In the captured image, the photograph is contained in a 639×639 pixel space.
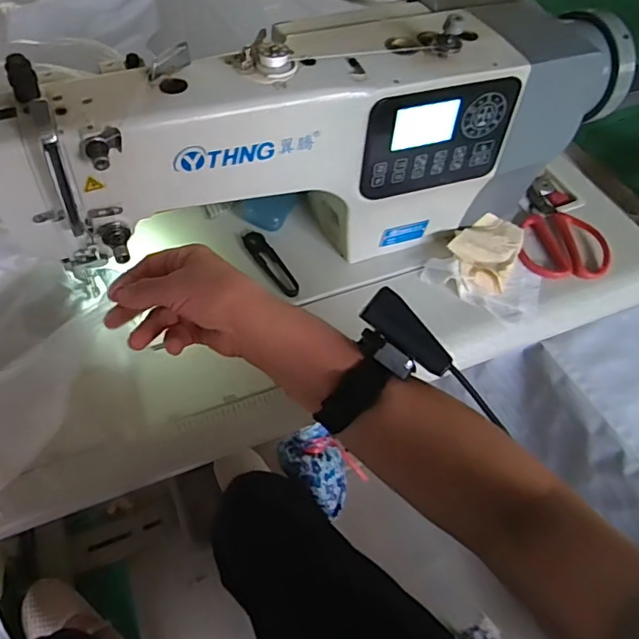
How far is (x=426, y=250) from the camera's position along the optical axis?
25.17 inches

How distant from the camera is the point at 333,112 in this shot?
426 mm

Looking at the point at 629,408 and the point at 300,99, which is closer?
the point at 300,99

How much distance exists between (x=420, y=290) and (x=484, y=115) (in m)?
0.197

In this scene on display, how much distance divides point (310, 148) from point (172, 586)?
982 millimetres

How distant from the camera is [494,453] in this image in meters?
0.385

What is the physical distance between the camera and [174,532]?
1.125 m

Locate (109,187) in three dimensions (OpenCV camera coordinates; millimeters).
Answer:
(-163, -102, 397)

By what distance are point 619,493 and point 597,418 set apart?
3.77 inches

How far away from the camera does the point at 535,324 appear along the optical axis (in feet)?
1.973

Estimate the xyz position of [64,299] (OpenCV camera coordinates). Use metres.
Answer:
(-0.262, -0.021, 0.534)

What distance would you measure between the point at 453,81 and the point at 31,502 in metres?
0.500

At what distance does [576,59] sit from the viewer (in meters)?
0.529

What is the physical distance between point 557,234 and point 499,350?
0.601ft

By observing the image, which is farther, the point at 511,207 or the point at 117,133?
the point at 511,207

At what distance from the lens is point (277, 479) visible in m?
0.680

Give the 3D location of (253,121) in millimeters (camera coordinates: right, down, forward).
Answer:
(-52, -155, 405)

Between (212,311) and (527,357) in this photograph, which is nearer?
(212,311)

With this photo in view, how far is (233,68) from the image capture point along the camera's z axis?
0.413 metres

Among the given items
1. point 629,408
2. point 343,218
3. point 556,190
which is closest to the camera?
point 343,218

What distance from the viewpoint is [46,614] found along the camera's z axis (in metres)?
0.930

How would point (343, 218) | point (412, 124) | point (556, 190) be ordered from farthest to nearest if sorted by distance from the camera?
point (556, 190)
point (343, 218)
point (412, 124)

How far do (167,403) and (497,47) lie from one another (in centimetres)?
44.0
